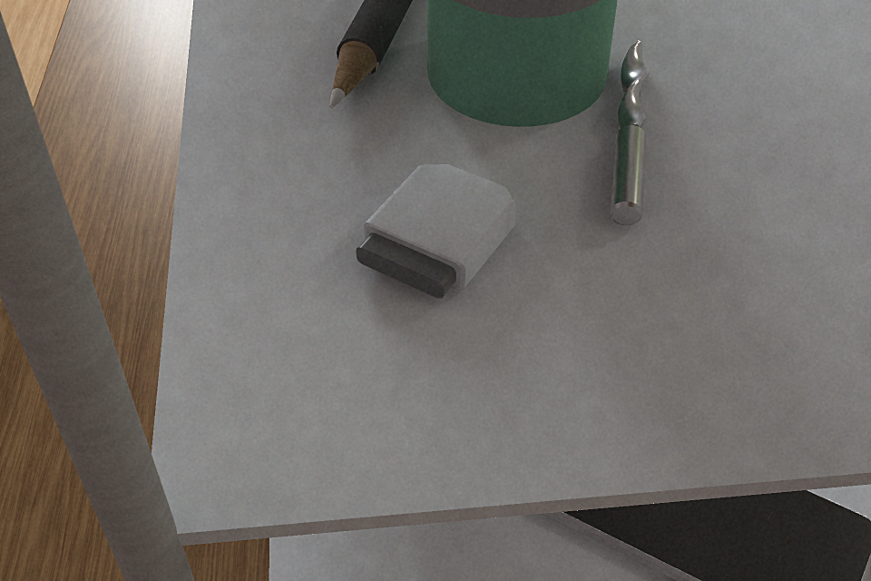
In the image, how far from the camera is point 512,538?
51.8 centimetres

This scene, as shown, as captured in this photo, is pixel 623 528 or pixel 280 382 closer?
pixel 280 382

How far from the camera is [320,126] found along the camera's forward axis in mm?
345

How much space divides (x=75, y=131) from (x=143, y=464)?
1.852 feet

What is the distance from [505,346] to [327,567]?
26.1 cm

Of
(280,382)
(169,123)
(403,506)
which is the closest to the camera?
(403,506)

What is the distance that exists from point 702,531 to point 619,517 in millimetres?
39

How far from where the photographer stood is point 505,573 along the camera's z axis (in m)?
0.505

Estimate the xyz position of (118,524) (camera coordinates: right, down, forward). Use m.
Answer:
(-0.066, 0.049, 0.228)

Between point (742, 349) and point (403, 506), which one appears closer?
point (403, 506)

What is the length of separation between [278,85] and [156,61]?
18.30 inches

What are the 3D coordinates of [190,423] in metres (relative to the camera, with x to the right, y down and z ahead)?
(-0.060, 0.033, 0.267)

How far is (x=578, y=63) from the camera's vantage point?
0.333m

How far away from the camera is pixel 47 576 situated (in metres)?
0.511

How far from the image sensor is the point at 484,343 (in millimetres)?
284

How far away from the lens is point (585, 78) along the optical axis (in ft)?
1.115

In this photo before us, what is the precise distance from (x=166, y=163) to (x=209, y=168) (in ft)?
1.303

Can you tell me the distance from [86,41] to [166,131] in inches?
5.12

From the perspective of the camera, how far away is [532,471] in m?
0.257

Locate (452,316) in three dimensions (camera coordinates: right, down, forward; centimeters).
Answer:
(0.4, 0.7, 29.0)

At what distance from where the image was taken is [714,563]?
499mm

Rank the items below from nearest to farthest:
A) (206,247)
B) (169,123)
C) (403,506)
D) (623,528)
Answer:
(403,506) → (206,247) → (623,528) → (169,123)
